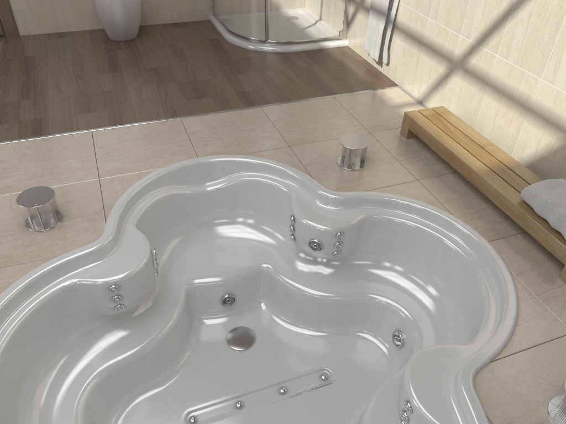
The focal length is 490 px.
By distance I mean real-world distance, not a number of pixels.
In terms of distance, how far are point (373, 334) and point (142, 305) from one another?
114 cm

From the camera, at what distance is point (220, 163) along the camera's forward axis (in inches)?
100

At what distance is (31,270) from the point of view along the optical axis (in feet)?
6.25

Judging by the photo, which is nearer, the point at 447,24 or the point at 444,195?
the point at 444,195

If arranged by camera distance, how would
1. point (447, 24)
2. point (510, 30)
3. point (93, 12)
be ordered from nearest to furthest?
point (510, 30) < point (447, 24) < point (93, 12)

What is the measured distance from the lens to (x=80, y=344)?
2.07 meters

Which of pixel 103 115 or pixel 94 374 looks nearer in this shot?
pixel 94 374

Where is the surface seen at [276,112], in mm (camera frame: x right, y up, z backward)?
(-42, 610, -2997)

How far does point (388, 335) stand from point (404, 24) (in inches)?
78.2

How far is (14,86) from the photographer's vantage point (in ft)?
10.3

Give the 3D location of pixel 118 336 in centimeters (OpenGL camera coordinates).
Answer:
(-72, -54, -214)

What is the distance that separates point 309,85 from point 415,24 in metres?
0.77

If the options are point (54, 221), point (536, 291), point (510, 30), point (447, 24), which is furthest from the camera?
point (447, 24)

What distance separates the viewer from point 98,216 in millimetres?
2174

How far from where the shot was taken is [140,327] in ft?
7.17

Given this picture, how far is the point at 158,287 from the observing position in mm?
2361

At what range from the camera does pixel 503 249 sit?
209 centimetres

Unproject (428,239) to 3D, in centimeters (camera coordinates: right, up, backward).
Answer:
(67, -13, -228)

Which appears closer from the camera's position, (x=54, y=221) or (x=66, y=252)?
(x=66, y=252)

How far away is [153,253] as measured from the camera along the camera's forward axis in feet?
8.07

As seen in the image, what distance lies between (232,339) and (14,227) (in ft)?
3.67

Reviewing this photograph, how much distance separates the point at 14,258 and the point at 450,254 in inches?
72.5

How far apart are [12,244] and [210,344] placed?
1.00m
